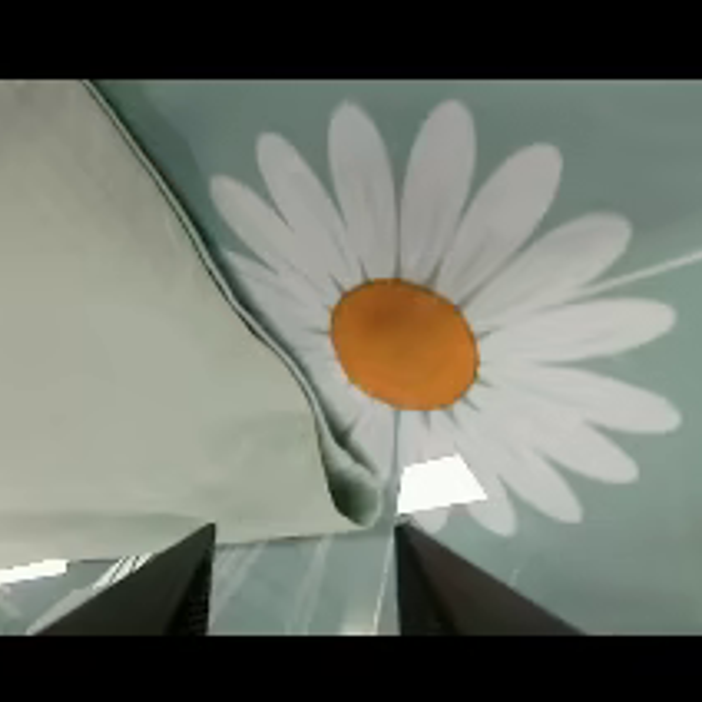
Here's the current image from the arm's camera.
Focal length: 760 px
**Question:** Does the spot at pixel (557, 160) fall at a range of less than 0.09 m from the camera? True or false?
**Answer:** false

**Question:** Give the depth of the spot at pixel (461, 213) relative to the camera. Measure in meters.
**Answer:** 0.164 m

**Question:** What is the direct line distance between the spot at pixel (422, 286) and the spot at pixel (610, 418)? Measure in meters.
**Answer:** 0.052 m

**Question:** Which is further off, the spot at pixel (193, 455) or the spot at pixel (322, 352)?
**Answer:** the spot at pixel (193, 455)

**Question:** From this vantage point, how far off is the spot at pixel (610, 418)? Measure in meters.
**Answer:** 0.177 m

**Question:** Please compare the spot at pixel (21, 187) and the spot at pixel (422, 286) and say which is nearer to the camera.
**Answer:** the spot at pixel (422, 286)

